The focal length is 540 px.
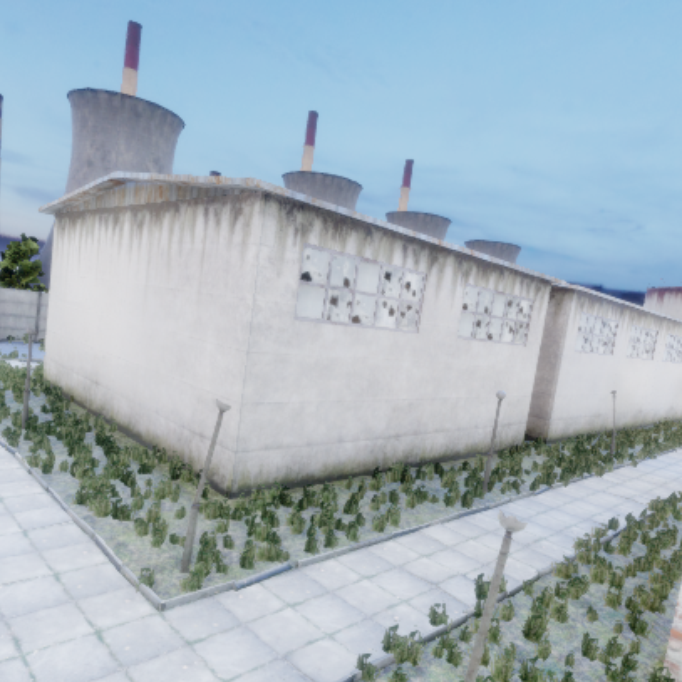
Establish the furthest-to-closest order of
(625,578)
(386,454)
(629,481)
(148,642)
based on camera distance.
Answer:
(629,481), (386,454), (625,578), (148,642)

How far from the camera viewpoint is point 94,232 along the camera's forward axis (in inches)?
851

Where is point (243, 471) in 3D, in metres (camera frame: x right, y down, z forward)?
(-2.61, 3.52, 14.18)

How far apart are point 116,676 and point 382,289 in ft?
88.0

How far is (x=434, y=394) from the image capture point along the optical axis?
19.8 meters

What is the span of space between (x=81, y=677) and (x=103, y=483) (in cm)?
711

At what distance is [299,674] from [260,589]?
2378 millimetres

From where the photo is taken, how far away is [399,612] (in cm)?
959

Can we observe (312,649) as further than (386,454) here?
No

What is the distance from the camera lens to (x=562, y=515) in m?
16.4

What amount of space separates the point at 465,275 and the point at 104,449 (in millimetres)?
13686

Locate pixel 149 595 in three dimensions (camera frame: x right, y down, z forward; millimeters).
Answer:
(-3254, 4345, 8875)

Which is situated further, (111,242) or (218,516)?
(111,242)

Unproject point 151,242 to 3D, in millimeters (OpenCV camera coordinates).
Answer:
(-6269, -3228, 17947)

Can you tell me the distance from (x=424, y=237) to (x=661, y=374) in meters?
31.0

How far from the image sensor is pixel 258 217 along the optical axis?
45.0 feet

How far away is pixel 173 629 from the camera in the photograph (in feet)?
27.0

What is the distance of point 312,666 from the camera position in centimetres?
772

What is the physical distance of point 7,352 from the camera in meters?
33.3

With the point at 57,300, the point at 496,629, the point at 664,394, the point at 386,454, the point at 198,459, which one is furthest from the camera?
the point at 664,394

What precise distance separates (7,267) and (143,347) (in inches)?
1287

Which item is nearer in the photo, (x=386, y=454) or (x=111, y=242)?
(x=386, y=454)

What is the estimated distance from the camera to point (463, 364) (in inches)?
822
